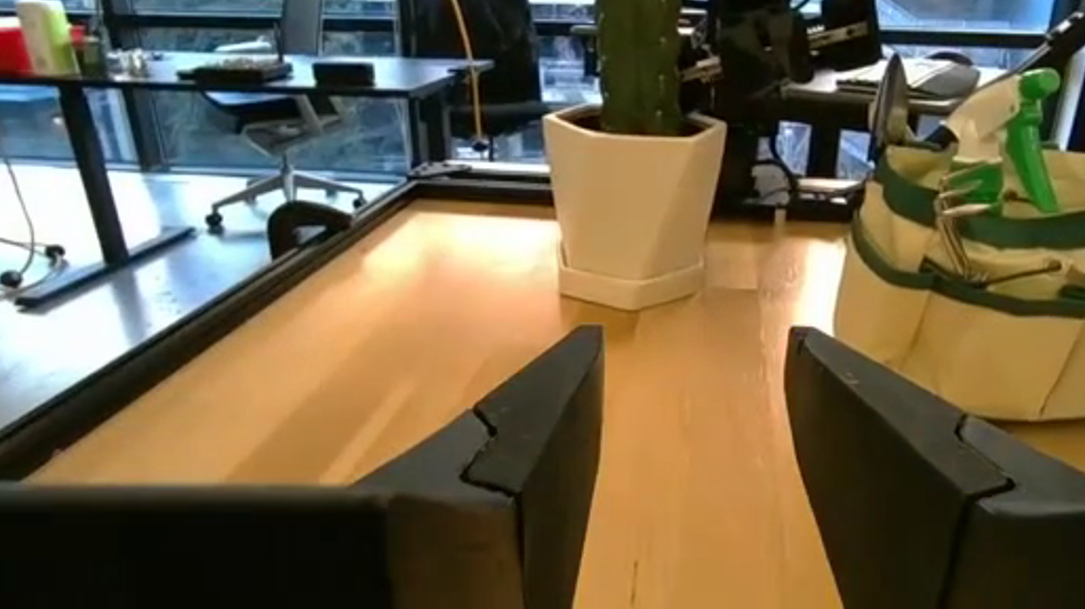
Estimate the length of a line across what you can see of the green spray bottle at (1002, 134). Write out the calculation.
Real size ≈ 6.7 cm
Opposite edges: (1001, 198), (1003, 78)
Size in pixels = √((1003 − 1001)² + (198 − 78)²) = 120 px
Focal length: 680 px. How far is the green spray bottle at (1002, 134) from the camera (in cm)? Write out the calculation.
Depth = focal length × real size / size in pixels = 680 × 6.7 / 120 = 38.0 cm
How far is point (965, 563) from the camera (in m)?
0.06
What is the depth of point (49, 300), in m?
2.42
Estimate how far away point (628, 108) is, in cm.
52.3
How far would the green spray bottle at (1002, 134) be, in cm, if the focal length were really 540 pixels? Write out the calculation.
Depth = focal length × real size / size in pixels = 540 × 6.7 / 120 = 30.1 cm
